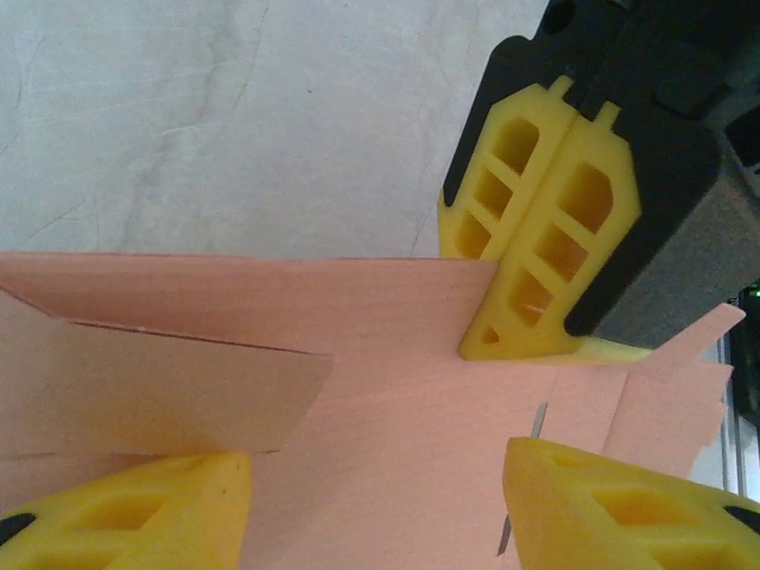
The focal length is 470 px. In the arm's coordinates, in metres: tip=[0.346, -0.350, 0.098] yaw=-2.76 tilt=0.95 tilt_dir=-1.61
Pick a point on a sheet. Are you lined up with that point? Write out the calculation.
Sheet: at (391, 356)
Going straight down, the gripper lands at: (337, 464)
Gap right in the image ≈ 0.002 m
Gap up in the image ≈ 0.022 m
Image right, in the arm's axes = (cos(yaw), sin(yaw)) = (cos(-2.76), sin(-2.76)) = (-0.928, -0.372)
Image up, in the arm's axes = (-sin(yaw), cos(yaw)) = (0.372, -0.928)
Move = gap right × image right + gap up × image up = 0.002 × (-0.928, -0.372) + 0.022 × (0.372, -0.928) = (0.006, -0.021) m
Goal = tip + move = (0.346, -0.350) + (0.006, -0.021) = (0.352, -0.371) m
Length of the move = √(0.006² + (-0.021)²) = 0.022 m
Lined up (within 0.02 m)? 0.022 ≥ 0.02, so no
